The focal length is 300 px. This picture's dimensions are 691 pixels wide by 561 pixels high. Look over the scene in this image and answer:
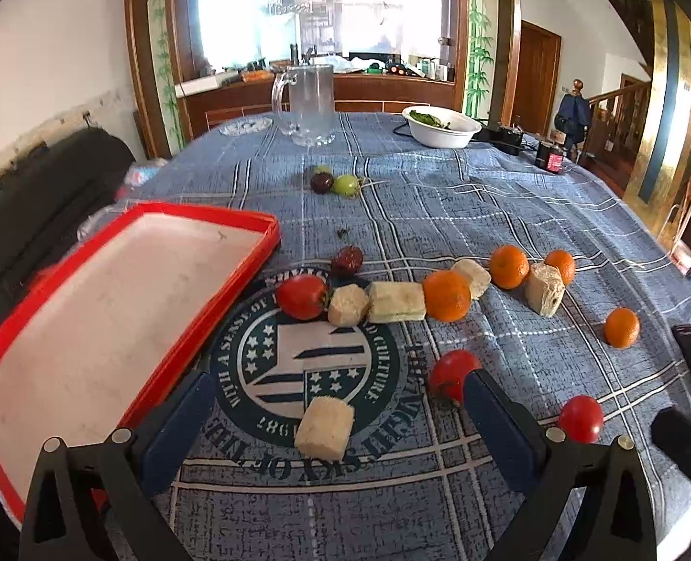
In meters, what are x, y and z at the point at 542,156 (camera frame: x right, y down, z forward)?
(0.400, -0.251, 0.461)

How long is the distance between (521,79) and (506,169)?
4.98 metres

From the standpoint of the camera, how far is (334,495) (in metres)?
0.12

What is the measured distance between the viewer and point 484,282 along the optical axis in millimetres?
206

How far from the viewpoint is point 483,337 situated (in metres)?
0.18

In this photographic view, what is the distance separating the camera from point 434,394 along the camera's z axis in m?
0.16

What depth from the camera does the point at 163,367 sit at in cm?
12.7

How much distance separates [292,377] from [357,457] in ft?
0.20

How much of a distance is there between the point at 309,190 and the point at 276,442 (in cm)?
28.5

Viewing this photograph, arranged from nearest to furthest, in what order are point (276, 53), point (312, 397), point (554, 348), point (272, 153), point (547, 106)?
point (312, 397) → point (554, 348) → point (272, 153) → point (276, 53) → point (547, 106)

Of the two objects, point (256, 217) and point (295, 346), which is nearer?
point (295, 346)

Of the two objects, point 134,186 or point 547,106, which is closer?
point 134,186

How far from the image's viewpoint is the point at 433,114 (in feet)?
1.68

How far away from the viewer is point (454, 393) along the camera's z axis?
0.14 m

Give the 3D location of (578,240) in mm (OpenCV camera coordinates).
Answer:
(280, -50, 269)

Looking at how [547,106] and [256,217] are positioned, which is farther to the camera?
[547,106]

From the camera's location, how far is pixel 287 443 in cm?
13.6

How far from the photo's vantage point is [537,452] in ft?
0.18

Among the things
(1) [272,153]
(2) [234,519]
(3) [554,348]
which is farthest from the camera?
(1) [272,153]

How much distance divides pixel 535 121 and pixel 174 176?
17.563 ft

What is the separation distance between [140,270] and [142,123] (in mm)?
1446

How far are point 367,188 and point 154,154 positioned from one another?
57.74 inches

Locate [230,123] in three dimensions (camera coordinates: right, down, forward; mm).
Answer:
(-280, -389, 611)
